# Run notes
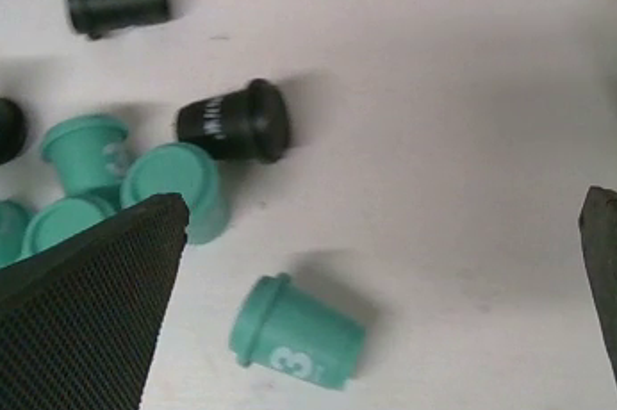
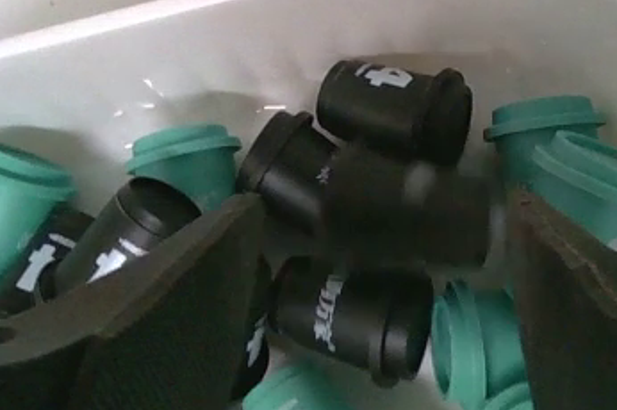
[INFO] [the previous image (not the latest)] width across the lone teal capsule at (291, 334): 3 cm
